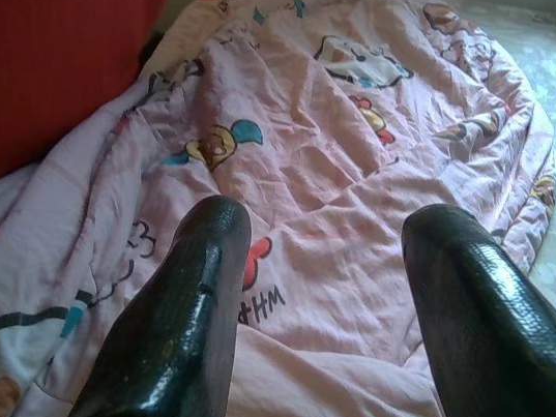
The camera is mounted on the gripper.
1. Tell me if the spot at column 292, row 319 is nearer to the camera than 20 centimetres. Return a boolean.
False
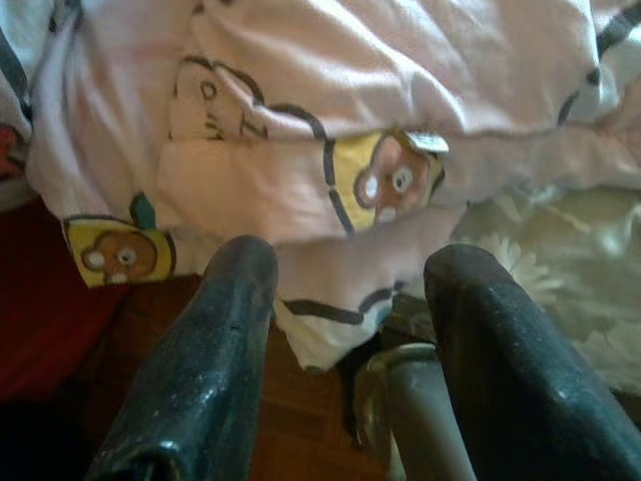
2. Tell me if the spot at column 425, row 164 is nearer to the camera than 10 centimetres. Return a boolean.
False
